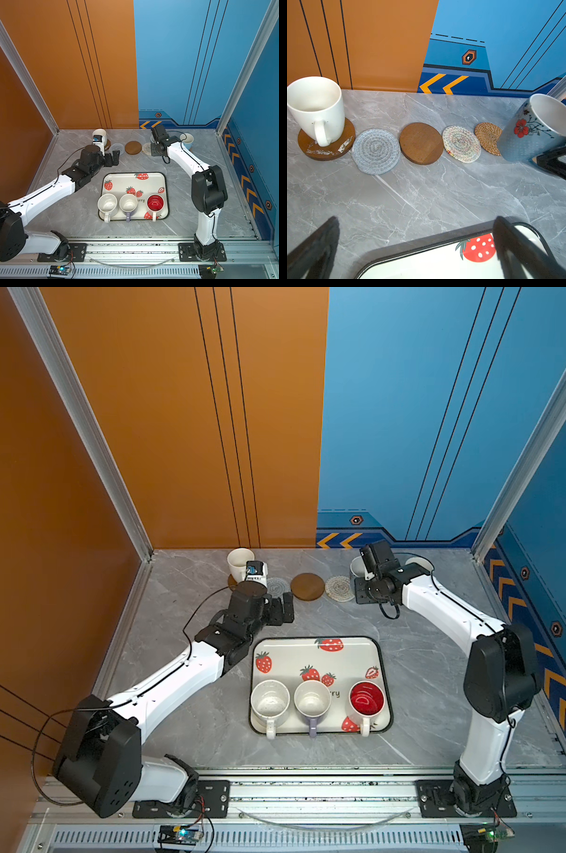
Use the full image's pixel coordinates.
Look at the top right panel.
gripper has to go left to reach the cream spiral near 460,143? no
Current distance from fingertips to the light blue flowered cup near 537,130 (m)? 0.227 m
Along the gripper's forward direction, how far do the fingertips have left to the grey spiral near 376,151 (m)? 0.233 m
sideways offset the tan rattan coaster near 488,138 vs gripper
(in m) 0.206 m right
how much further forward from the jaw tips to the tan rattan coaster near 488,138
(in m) 0.329 m
